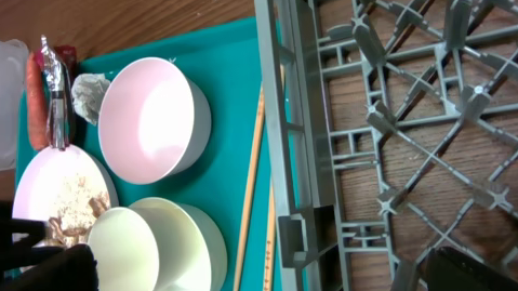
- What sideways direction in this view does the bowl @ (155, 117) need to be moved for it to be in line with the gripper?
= right
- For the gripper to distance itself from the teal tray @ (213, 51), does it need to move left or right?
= right
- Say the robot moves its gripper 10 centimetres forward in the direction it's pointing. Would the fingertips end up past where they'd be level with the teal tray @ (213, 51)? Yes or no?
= no
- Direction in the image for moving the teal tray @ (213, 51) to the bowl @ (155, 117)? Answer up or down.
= down
